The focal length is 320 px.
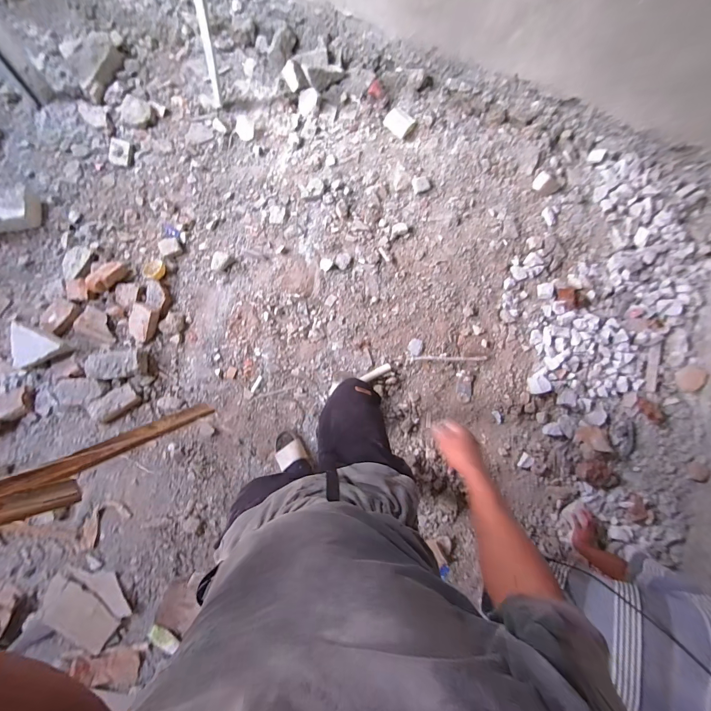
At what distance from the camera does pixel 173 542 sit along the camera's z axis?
1158mm

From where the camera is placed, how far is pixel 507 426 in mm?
1386

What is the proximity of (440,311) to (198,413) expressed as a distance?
1156 mm

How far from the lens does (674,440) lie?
4.796 ft

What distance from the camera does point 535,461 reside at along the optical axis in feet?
4.487

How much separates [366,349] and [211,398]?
0.654 metres

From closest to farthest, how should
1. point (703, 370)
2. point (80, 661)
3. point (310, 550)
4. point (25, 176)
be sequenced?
point (310, 550)
point (80, 661)
point (25, 176)
point (703, 370)

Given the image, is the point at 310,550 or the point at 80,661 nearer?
the point at 310,550

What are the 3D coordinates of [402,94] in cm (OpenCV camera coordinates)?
(22.5, -124.1, 151.3)

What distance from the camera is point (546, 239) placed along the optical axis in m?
1.523

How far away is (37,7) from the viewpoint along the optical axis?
131.5cm

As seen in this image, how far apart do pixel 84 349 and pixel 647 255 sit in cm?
252.8

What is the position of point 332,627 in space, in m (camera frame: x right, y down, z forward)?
(-0.016, 0.187, 0.219)

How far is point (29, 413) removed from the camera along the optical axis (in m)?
1.145

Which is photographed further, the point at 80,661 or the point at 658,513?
the point at 658,513

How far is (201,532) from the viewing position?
117.7cm

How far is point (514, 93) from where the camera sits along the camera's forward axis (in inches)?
61.06

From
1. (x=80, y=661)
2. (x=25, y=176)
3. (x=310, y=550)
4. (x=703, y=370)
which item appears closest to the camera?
(x=310, y=550)

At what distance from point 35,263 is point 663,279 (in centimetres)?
279.8

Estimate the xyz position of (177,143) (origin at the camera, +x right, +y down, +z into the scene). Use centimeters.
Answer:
(-75.2, -89.5, 134.4)

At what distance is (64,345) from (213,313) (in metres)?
0.509

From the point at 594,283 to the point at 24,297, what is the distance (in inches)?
96.90

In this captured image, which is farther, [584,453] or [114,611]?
[584,453]
